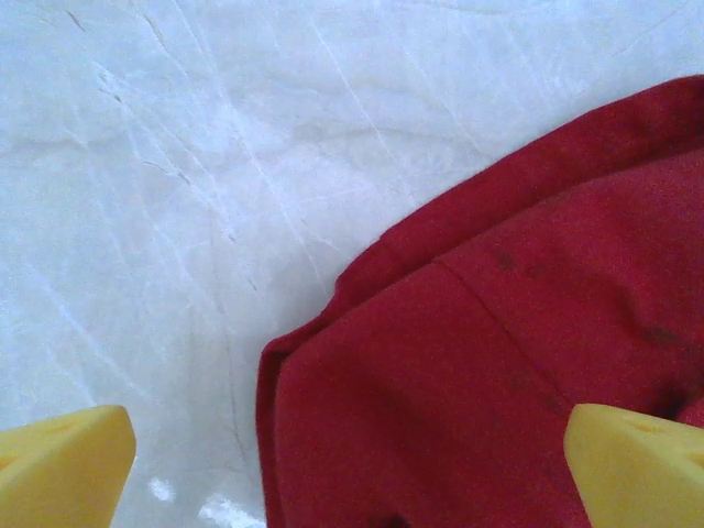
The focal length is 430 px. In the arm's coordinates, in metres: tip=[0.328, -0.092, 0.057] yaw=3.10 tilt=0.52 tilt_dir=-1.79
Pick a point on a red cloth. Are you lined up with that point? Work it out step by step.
Red cloth: at (539, 292)
Going straight down, the gripper lands at: (340, 402)
Offset right in the image ≈ 0.055 m
Offset up in the image ≈ 0.028 m
Image right, in the arm's axes = (cos(yaw), sin(yaw)) = (cos(3.10), sin(3.10)) = (-0.999, 0.042)
Image up, in the arm's axes = (-sin(yaw), cos(yaw)) = (-0.042, -0.999)
Move = offset right × image right + offset up × image up = 0.055 × (-0.999, 0.042) + 0.028 × (-0.042, -0.999) = (-0.056, -0.026) m
Goal = tip + move = (0.328, -0.092) + (-0.056, -0.026) = (0.272, -0.118) m
Distance to move = √((-0.056)² + (-0.026)²) = 0.062 m
Lined up (within 0.02 m)? 0.062 ≥ 0.02, so no
